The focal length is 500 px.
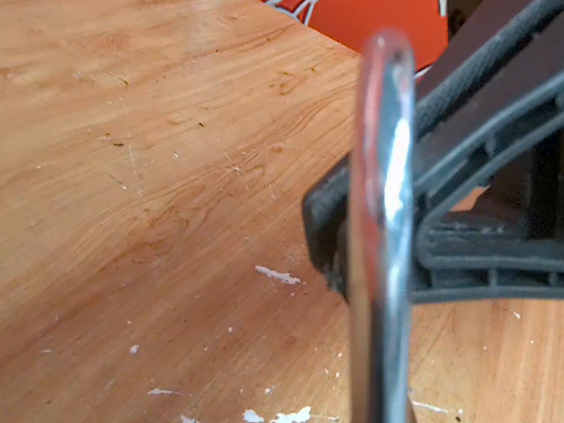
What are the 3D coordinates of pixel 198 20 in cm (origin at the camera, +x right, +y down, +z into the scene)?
(-8.6, -19.9, 58.9)

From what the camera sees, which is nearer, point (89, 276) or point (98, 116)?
point (89, 276)

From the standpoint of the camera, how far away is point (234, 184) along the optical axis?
37.9 centimetres

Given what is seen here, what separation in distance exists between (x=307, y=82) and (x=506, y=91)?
460 mm

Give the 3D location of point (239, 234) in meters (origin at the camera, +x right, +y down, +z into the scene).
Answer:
(-0.024, 0.014, 0.340)

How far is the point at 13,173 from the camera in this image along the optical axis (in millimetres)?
343

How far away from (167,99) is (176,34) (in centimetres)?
13.1

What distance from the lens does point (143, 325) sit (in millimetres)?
275

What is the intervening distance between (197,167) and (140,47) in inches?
7.15

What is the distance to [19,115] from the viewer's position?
0.388 m

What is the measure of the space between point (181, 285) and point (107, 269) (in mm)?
40

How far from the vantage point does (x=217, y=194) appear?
0.368 metres

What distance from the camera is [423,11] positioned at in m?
0.643

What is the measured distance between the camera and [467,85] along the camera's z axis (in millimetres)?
99

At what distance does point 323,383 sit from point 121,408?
3.77 inches

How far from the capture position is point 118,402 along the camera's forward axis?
243mm

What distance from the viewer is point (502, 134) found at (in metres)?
0.086

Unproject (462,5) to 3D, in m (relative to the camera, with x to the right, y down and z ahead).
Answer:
(0.051, -0.054, 0.133)

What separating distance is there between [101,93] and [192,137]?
8.0 cm
